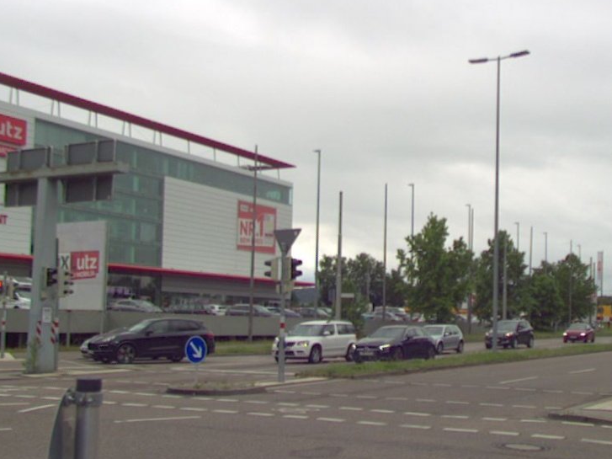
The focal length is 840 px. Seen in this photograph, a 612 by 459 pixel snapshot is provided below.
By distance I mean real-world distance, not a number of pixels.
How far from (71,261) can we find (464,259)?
39985 mm

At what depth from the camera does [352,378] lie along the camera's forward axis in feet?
73.9

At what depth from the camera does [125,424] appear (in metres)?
12.4

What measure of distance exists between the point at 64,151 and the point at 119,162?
2.96 meters

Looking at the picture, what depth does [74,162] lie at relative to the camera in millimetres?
25577

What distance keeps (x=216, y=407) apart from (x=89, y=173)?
35.1 feet

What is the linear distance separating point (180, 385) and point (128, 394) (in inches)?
127

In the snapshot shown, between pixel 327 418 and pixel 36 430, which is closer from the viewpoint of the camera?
pixel 36 430

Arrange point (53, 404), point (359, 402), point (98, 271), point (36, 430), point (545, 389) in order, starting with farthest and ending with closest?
1. point (98, 271)
2. point (545, 389)
3. point (359, 402)
4. point (53, 404)
5. point (36, 430)

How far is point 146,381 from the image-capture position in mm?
23213

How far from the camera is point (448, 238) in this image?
72.2 m

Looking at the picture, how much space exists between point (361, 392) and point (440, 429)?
688cm

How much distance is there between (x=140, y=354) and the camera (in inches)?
1205

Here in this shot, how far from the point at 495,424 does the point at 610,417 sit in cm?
236

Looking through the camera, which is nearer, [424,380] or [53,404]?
[53,404]

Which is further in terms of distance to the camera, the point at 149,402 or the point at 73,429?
the point at 149,402

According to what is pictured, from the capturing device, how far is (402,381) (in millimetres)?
22763

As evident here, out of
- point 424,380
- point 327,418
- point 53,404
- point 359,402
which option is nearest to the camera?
point 327,418

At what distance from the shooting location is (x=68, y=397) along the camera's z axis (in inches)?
685

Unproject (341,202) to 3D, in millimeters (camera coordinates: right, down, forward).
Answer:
(2441, -1749, 56431)

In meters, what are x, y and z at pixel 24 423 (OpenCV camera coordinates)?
(-4.19, 2.81, 12.59)

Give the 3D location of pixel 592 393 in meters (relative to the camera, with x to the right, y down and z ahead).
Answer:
(6.91, 3.84, 19.78)

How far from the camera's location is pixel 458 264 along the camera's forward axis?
7176 centimetres
